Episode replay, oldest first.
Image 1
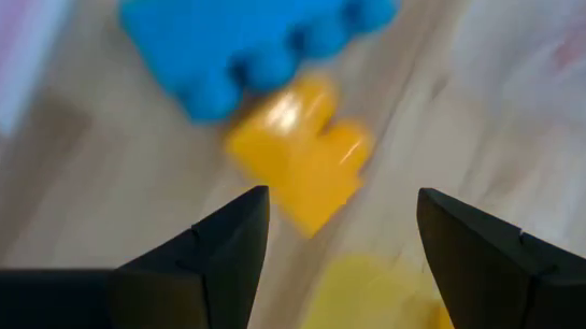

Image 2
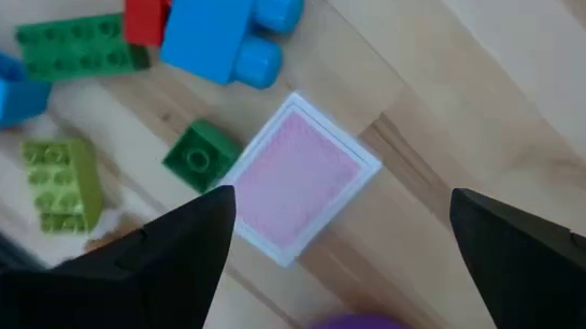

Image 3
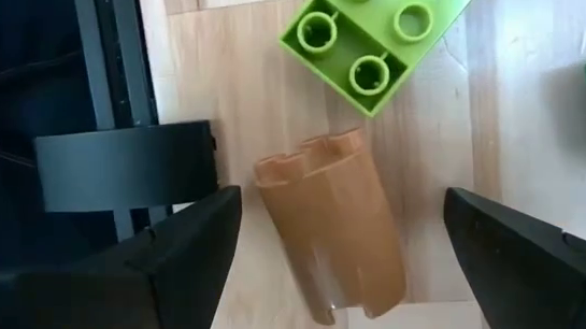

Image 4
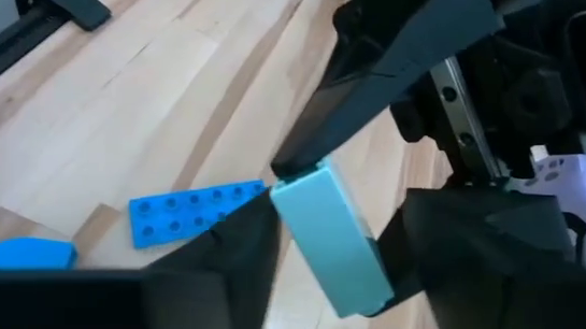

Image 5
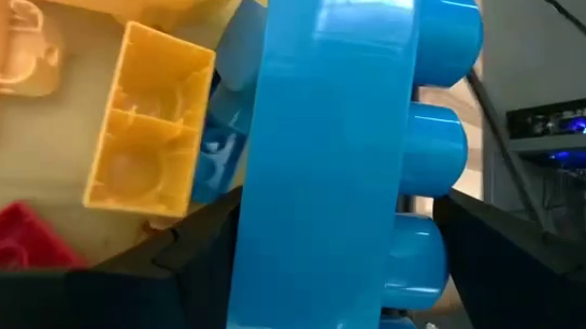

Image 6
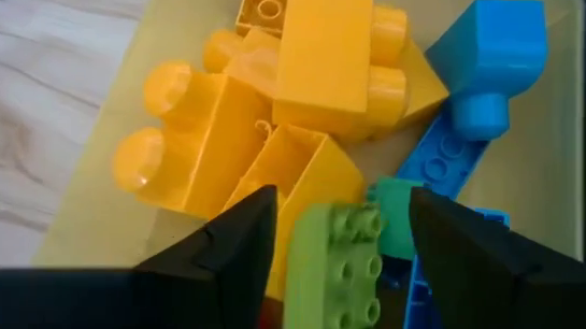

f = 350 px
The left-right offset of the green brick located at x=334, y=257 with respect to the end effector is 0.3 cm to the left.
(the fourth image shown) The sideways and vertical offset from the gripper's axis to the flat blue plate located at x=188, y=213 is 9.5 cm to the left and 7.4 cm down.
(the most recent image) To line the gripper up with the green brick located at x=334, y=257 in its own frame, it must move 2.6 cm down.
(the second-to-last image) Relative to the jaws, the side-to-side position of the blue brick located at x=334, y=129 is 0.6 cm to the left.
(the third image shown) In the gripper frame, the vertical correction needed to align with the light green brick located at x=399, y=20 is 5.4 cm up.
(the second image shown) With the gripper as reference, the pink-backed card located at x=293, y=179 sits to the left.
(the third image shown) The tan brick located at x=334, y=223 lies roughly 2.1 cm from the fingertips.
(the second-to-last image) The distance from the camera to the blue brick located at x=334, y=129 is 8.0 cm.
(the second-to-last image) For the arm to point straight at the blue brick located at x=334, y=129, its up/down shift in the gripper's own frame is 3.0 cm up.
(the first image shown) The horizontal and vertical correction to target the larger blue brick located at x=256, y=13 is 3.5 cm to the left and 5.5 cm up.
